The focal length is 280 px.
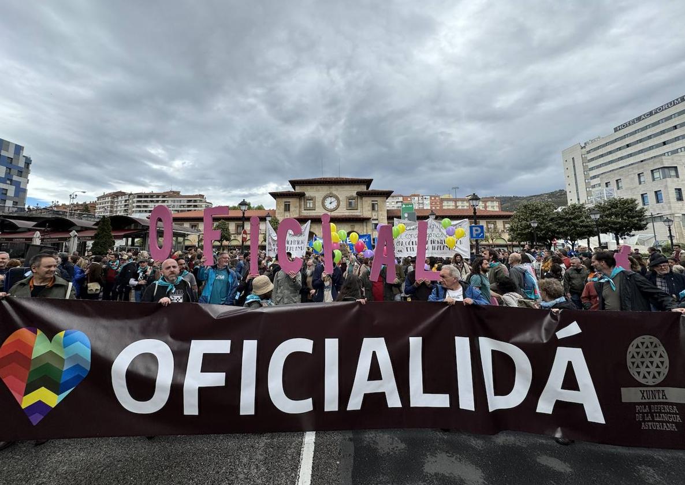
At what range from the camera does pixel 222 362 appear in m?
2.73

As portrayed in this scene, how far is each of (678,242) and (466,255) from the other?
49950mm

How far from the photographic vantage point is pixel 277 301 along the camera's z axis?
234 inches

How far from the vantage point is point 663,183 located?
4025 centimetres

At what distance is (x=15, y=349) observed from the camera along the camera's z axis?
2.56 m

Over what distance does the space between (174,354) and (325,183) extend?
43813 mm

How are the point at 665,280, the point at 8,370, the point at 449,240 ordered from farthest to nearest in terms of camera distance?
the point at 449,240
the point at 665,280
the point at 8,370

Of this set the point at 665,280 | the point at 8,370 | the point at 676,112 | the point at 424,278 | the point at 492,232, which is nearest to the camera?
the point at 8,370

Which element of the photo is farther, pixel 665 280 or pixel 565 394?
pixel 665 280

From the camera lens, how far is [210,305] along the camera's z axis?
2.84m

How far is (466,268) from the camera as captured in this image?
8.58 metres

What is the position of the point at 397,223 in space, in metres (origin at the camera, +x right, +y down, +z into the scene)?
(2.37, -0.83, 11.91)

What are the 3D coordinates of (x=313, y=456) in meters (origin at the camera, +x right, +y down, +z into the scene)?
(-0.28, 2.09, 2.70)

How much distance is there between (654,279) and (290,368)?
287 inches

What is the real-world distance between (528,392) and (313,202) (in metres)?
43.5

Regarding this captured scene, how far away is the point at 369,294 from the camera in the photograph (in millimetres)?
6430

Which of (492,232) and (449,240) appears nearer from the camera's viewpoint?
(449,240)

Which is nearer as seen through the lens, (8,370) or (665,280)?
(8,370)

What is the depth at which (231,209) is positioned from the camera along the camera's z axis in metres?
62.6

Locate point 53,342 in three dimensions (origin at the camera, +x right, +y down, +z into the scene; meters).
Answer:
(-2.73, 0.95, 2.62)

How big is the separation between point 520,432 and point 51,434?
4.71 metres

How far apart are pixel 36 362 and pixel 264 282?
2.29 m

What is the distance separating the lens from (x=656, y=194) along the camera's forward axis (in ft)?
135
